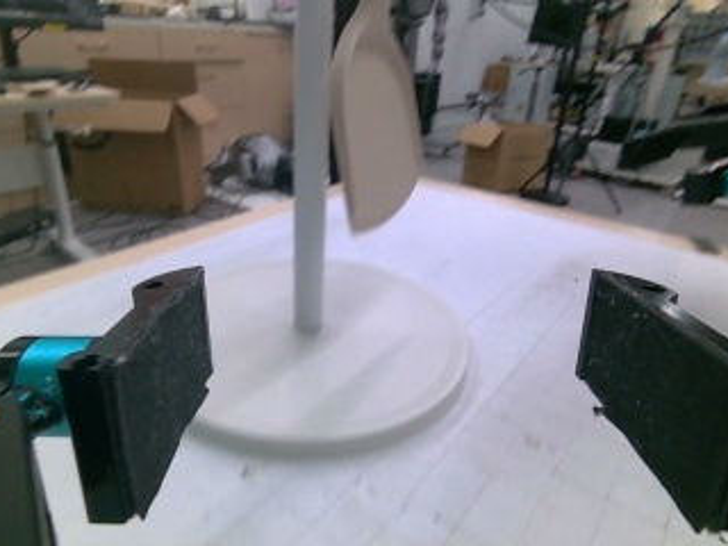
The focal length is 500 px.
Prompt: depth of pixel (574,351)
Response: Around 0.340 metres.

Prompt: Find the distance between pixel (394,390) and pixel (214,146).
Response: About 2.978 metres.

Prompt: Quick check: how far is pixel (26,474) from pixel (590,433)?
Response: roughly 0.277 metres

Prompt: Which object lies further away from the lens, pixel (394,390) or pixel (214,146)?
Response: Pixel (214,146) is further.

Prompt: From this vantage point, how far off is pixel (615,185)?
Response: Depth: 3.286 metres.

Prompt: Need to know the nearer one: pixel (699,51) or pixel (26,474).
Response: Going with pixel (26,474).

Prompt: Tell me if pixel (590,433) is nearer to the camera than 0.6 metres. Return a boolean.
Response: true

